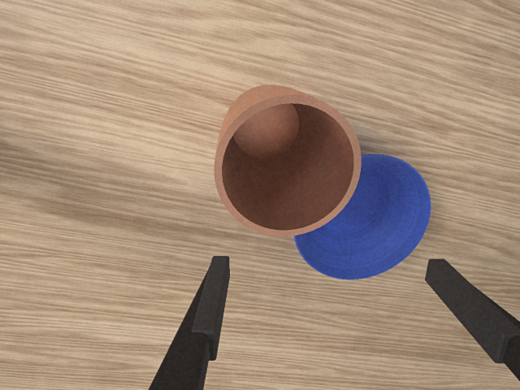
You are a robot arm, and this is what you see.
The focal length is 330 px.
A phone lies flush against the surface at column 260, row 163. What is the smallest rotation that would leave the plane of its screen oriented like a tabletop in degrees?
83
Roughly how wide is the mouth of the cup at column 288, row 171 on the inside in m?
0.084
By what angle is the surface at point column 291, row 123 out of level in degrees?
0
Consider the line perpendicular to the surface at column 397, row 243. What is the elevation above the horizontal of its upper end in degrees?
27
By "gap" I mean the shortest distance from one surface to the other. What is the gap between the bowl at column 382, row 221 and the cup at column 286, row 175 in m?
0.014
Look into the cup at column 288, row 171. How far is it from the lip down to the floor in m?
0.141
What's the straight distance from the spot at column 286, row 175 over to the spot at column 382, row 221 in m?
0.148
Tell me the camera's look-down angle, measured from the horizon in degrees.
66
